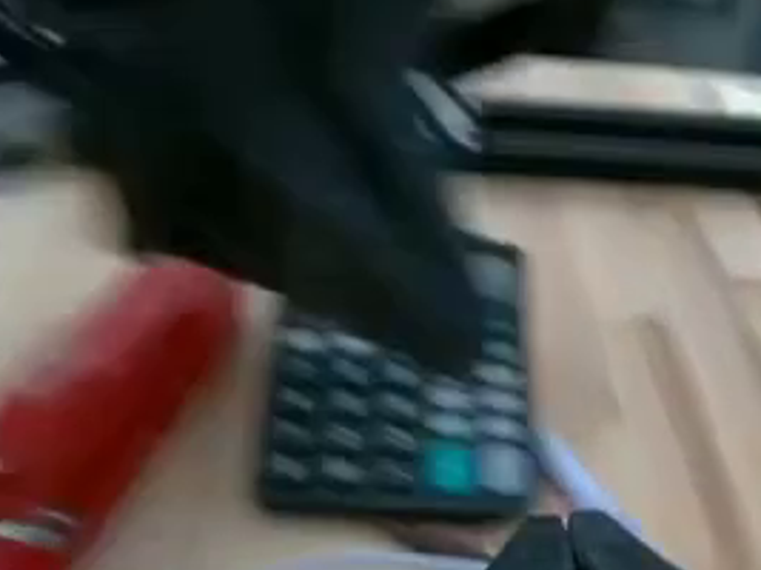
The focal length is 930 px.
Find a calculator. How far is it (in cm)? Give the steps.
Pixel: (397, 394)
Edge pixels: (269, 380), (528, 380)
Span in pixels = 528 - 269 = 259 px
Real span ≈ 11.1 cm
Depth = focal length · real span / span in pixels = 930 · 11.1 / 259 = 39.9 cm
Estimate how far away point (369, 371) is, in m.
0.401
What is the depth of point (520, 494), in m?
0.373
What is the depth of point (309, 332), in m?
0.412
